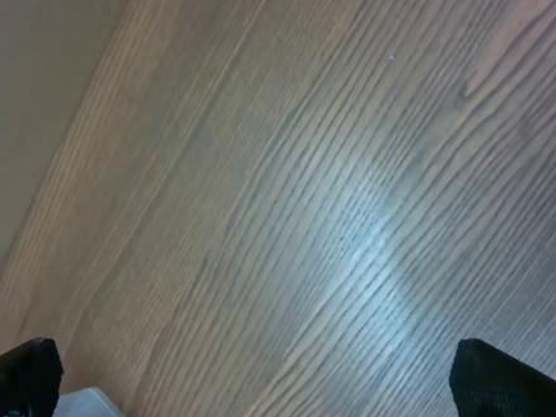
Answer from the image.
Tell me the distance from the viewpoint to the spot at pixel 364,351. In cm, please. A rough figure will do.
Around 35 centimetres.
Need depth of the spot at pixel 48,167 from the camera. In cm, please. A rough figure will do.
About 50 centimetres.
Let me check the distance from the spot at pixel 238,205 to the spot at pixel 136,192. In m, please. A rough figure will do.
roughly 0.13 metres
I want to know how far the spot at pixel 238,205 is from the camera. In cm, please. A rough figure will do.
It's 40 centimetres away.
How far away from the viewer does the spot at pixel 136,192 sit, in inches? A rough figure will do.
Close to 18 inches.
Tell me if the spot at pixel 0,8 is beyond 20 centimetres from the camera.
Yes.
